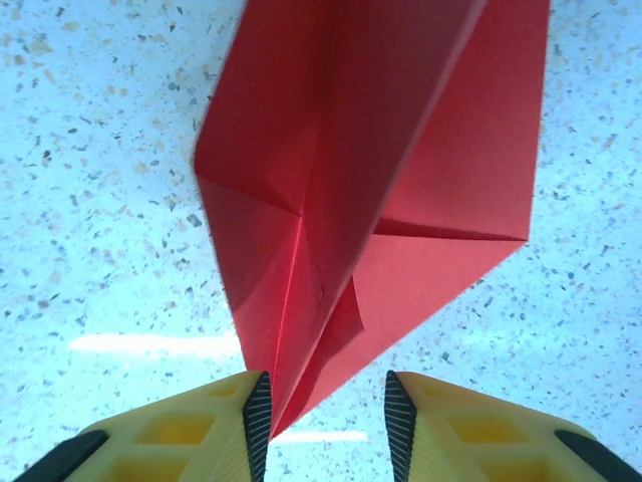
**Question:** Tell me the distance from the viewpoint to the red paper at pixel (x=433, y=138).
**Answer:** 0.120 m

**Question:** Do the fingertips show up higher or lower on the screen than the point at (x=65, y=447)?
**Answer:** higher

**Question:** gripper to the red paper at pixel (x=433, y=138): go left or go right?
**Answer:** right

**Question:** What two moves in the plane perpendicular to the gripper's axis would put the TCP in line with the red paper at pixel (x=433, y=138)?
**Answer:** right: 0.033 m and up: 0.048 m

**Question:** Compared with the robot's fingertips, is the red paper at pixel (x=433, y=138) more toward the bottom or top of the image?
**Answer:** top

